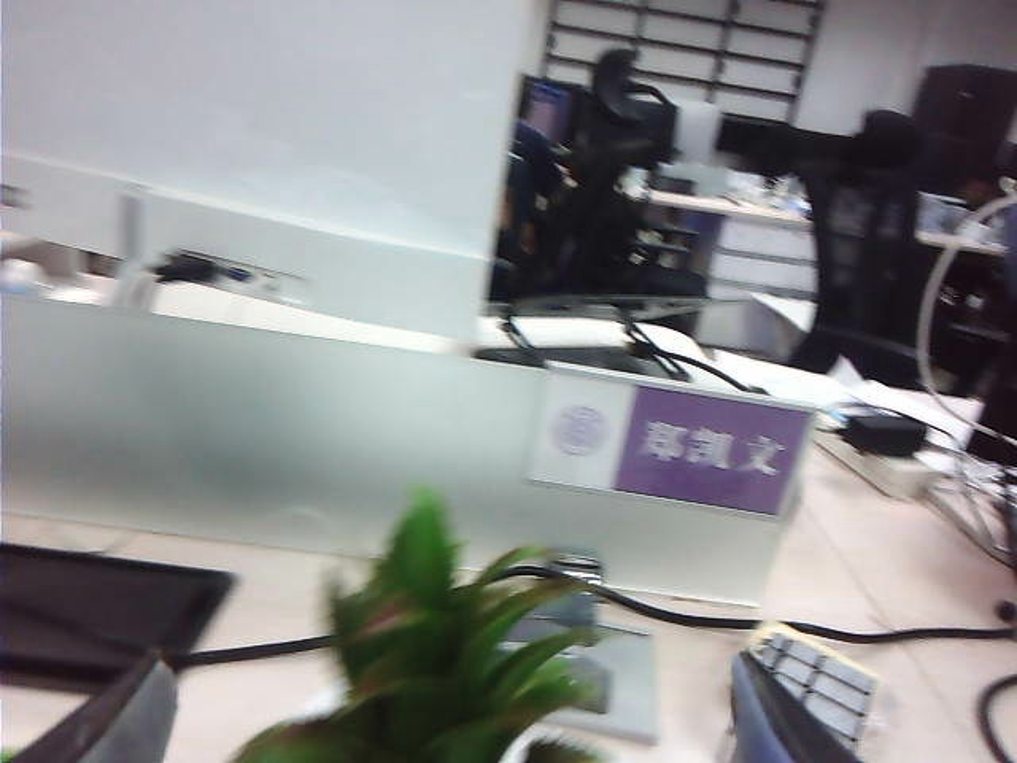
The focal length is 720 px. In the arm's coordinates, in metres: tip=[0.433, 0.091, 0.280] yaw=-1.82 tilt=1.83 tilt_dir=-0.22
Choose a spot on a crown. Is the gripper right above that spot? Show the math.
Crown: at (436, 660)
Spot straight below the gripper: below the image
Error right in the image ≈ -0.005 m
Error up in the image ≈ 0.068 m
Image right, in the arm's axes = (cos(yaw), sin(yaw)) = (cos(-1.82), sin(-1.82)) = (-0.247, -0.969)
Image up, in the arm's axes = (-sin(yaw), cos(yaw)) = (0.969, -0.247)
Move = error right * image right + error up * image up = -0.005 * (-0.247, -0.969) + 0.068 * (0.969, -0.247) = (0.067, -0.012) m
New position = tip + move = (0.433, 0.091) + (0.067, -0.012) = (0.500, 0.079) m
Length of the move = sqrt(0.067^2 + (-0.012)^2) = 0.068 m
Lined up (within 0.02 m)? 0.068 >= 0.02, so no
